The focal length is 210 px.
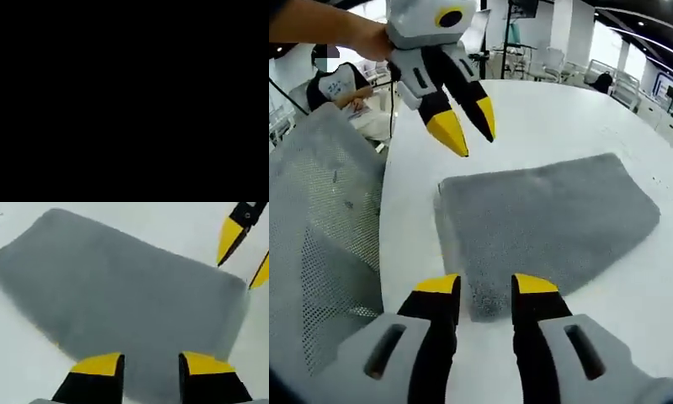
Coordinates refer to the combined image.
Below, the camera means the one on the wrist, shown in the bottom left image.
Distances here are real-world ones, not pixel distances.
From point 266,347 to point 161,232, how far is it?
0.238m

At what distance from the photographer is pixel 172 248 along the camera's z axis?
306 millimetres

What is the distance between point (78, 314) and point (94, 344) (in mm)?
44

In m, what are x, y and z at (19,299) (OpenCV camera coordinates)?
(-0.163, 0.003, 0.266)

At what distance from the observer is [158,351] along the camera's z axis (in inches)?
8.69

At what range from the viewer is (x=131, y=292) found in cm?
26.5

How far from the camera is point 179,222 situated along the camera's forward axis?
1.127 feet

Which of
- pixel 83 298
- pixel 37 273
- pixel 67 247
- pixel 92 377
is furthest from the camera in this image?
pixel 67 247

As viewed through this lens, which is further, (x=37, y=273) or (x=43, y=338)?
(x=37, y=273)

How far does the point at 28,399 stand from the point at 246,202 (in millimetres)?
311

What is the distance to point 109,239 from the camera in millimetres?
326

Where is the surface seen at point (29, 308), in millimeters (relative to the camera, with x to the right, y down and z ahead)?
(-141, 13, 258)

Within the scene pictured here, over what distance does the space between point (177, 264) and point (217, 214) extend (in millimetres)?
164

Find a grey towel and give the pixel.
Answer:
(117, 295)

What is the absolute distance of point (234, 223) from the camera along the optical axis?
183 millimetres

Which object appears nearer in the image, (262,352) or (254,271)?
(262,352)

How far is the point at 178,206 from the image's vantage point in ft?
1.222

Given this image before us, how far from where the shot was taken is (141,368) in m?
0.211
